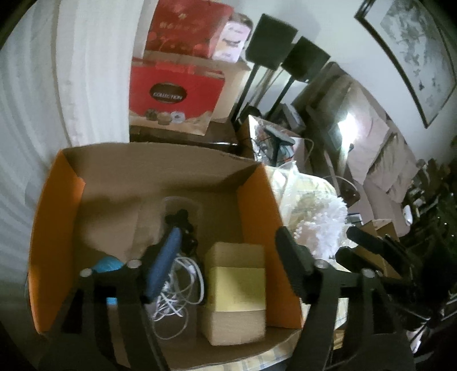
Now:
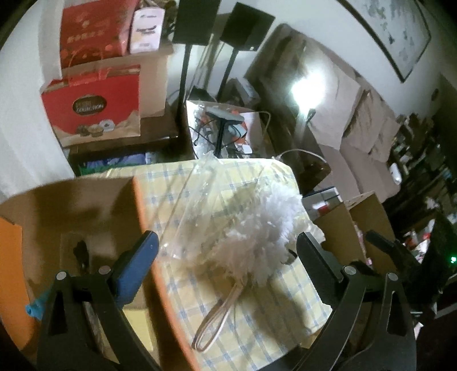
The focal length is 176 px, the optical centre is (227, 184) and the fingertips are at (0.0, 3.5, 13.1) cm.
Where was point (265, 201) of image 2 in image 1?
[328, 205]
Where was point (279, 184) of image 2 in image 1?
[334, 196]
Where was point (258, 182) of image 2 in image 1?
[315, 194]
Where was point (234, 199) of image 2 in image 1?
[301, 202]
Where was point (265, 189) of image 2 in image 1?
[325, 198]
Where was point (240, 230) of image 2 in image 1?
[313, 222]
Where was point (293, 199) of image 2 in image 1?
[343, 208]
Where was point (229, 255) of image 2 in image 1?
[308, 238]
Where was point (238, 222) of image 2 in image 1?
[309, 218]
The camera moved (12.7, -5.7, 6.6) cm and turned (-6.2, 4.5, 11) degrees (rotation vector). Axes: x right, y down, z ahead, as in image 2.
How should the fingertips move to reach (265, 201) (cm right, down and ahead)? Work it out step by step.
In image 1: (328, 205)
Lens distortion: too large to triangulate
Estimated depth ≈ 27.5 cm
Right of the camera ≈ 6.1 cm
Down from the camera ≈ 2.7 cm
From the fingertips = (right, down, depth) - fingertips = (6.1, 2.7, 27.5) - (0.0, 3.5, 13.1) = (6.1, -0.8, 14.4) cm
Between the fingers? no
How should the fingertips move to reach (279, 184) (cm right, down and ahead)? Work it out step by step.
In image 1: (334, 196)
Lens distortion: too large to triangulate
Estimated depth ≈ 30.7 cm
Right of the camera ≈ 9.3 cm
Down from the camera ≈ 0.0 cm
From the fingertips = (right, down, depth) - fingertips = (9.3, 0.0, 30.7) - (0.0, 3.5, 13.1) = (9.3, -3.5, 17.6) cm
Between the fingers? no
